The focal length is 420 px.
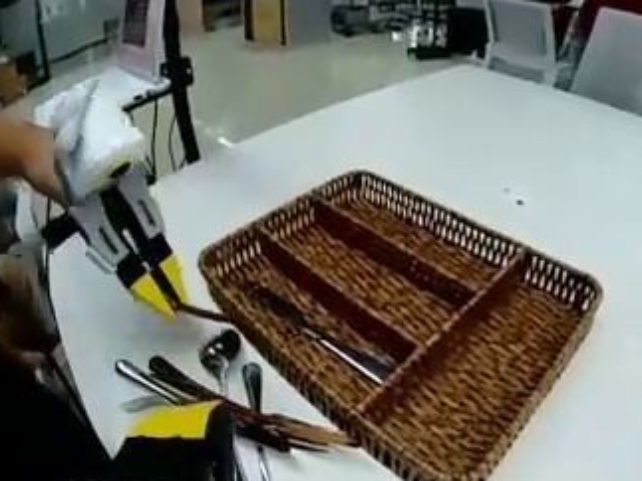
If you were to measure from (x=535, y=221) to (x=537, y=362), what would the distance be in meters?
0.243

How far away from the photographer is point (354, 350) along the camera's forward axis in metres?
0.382

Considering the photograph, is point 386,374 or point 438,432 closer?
point 438,432

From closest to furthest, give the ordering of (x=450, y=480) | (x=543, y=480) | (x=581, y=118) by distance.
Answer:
(x=450, y=480) < (x=543, y=480) < (x=581, y=118)

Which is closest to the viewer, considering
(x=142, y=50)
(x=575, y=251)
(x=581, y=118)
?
(x=575, y=251)

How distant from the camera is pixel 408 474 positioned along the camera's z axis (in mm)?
271

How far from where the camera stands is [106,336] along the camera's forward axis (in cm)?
44.3

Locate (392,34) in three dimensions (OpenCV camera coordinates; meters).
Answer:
(0.851, -2.876, 5.336)

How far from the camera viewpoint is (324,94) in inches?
136.66

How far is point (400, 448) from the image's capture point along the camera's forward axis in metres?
0.260

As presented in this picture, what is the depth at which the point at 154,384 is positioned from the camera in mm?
380

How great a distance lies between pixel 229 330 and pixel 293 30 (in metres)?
5.166

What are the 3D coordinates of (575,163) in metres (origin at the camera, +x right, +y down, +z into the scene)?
(0.432, -0.135, 0.617)

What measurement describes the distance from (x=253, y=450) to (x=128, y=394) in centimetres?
15.3

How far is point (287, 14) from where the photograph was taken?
4661 mm

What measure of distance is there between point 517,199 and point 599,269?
17.1cm

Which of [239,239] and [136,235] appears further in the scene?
[239,239]

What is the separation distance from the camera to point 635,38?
2.637 feet

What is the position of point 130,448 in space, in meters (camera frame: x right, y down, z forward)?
(-0.052, 0.049, 0.088)

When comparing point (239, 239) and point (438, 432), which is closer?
point (438, 432)

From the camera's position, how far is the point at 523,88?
0.952 meters

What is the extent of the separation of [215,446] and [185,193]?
0.624 meters

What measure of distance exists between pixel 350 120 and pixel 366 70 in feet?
11.385
